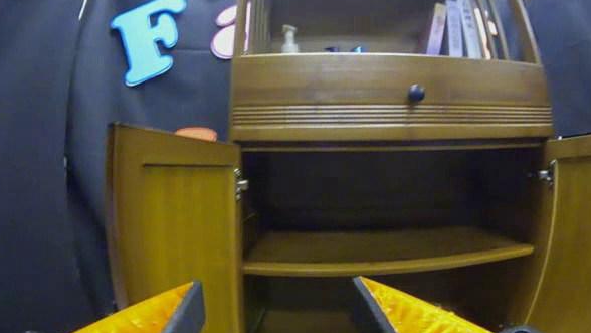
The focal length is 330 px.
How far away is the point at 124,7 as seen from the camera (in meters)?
0.82

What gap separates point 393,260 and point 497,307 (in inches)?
12.58

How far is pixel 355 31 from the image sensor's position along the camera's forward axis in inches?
32.19

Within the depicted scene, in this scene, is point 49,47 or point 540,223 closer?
point 540,223

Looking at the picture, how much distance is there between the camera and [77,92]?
755 millimetres

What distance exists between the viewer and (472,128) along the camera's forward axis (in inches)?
16.34

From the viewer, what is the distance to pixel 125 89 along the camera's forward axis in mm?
827

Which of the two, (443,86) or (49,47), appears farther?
(49,47)

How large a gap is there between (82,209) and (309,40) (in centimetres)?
86.7

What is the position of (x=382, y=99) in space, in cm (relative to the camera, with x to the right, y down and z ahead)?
(12.3, -10.5, 42.9)

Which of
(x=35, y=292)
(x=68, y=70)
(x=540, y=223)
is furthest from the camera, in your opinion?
(x=68, y=70)

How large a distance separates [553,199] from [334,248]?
0.40 meters

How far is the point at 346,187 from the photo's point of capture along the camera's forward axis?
76.6 cm

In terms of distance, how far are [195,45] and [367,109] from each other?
0.65 metres

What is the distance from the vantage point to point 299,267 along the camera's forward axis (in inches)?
18.24

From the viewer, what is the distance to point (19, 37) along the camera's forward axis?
1.670ft

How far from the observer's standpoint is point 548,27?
32.98 inches

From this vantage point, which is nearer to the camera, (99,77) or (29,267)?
(29,267)

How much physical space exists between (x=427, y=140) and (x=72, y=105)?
0.91m

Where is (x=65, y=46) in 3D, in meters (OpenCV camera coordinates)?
(-0.654, -0.370, 0.681)

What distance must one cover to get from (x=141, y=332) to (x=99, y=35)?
102.9 centimetres

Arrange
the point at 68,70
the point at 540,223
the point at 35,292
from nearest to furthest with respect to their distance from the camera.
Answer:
1. the point at 540,223
2. the point at 35,292
3. the point at 68,70

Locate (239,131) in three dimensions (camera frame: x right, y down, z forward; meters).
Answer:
(-0.078, -0.055, 0.440)
